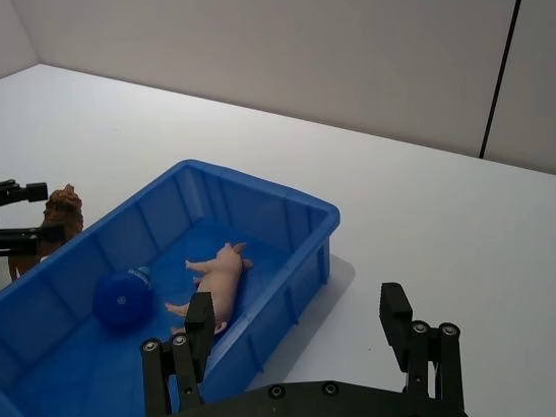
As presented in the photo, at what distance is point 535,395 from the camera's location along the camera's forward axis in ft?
0.87

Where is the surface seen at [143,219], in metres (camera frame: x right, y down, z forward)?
(-0.124, 0.010, 0.371)

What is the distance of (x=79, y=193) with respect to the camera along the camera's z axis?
0.51 metres

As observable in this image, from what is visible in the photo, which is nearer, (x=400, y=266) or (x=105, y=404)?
(x=105, y=404)

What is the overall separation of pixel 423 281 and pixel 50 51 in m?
0.92

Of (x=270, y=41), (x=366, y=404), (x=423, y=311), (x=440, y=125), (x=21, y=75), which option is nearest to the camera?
(x=366, y=404)

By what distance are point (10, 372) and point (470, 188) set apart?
449 mm

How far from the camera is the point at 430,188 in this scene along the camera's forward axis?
434 mm

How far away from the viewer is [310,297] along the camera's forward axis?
0.34 metres

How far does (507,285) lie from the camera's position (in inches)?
13.04

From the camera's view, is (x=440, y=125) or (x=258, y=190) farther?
(x=440, y=125)

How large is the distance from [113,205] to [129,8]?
0.37 metres

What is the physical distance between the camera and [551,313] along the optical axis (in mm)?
307

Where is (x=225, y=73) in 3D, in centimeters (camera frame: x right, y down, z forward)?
(-8.3, -21.3, 62.7)

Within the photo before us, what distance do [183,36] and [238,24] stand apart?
115 millimetres

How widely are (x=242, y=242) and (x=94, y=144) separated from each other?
337 millimetres

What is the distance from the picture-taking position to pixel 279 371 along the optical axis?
0.974 feet

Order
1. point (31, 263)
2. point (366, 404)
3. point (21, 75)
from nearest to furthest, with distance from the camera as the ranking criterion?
point (366, 404), point (31, 263), point (21, 75)

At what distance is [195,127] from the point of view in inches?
23.66

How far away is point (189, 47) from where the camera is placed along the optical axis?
63.3 centimetres

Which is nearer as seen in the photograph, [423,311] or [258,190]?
[423,311]

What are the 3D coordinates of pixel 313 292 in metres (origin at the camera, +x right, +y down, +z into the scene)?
(0.030, 0.071, 0.339)

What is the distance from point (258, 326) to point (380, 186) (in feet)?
0.79
